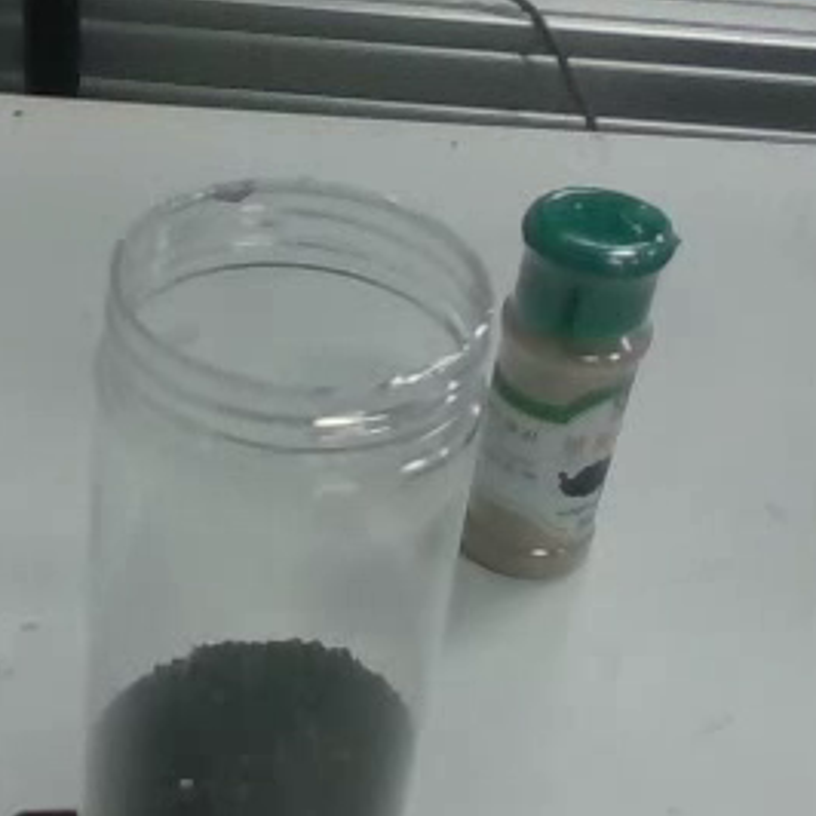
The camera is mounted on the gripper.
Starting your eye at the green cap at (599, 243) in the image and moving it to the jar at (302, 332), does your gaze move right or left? left
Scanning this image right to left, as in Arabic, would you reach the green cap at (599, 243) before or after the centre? before
